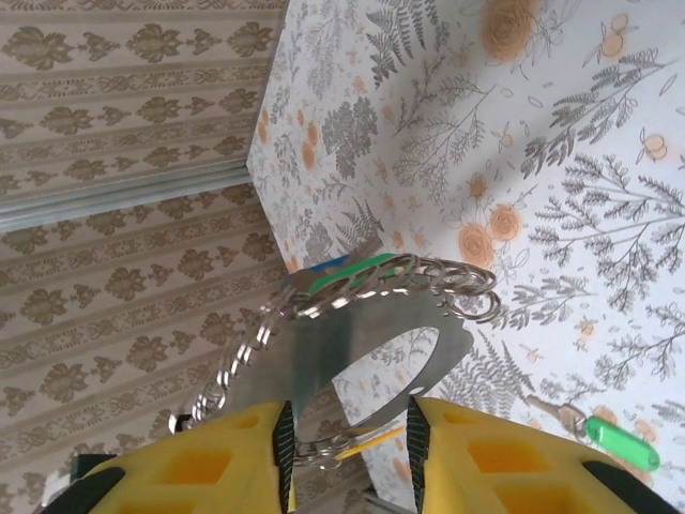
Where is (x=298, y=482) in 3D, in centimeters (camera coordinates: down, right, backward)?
(42.7, -9.0, -78.6)

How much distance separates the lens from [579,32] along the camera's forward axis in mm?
247

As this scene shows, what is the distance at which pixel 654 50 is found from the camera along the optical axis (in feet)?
0.71

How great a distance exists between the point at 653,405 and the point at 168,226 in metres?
0.84

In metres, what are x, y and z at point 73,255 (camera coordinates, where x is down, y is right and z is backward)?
(-0.002, -0.519, -0.788)

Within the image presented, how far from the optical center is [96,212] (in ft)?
2.71

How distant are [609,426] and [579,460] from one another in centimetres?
30.1

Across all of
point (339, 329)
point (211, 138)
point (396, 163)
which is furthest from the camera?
point (211, 138)

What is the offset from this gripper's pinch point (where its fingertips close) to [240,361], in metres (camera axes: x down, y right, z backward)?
(0.000, -0.037, -0.050)

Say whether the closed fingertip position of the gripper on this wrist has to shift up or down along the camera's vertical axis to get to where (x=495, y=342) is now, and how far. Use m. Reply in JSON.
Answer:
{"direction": "down", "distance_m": 0.043}

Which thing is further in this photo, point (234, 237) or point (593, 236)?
point (234, 237)

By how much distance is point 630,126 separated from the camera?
0.24m

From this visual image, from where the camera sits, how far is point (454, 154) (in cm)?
36.2

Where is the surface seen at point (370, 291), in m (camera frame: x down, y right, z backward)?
(0.011, 0.008, -0.137)

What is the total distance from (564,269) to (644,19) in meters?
0.16

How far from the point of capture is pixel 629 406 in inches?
11.22

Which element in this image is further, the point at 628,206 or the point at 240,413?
the point at 628,206

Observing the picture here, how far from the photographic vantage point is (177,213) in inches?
34.82

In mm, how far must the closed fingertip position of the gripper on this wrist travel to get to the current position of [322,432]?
802

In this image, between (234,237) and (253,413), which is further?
(234,237)

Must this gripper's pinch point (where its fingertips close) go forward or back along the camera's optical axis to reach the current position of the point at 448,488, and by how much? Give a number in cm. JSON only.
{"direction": "back", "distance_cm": 3.3}

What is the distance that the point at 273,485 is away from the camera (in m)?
0.07

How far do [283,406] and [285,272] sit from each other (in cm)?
84.9

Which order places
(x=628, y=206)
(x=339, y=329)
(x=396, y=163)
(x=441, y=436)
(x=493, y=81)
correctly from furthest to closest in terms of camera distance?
(x=396, y=163) > (x=493, y=81) > (x=628, y=206) > (x=339, y=329) > (x=441, y=436)

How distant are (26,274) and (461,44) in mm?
819

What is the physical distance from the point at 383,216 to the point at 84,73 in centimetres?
45.8

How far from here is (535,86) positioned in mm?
280
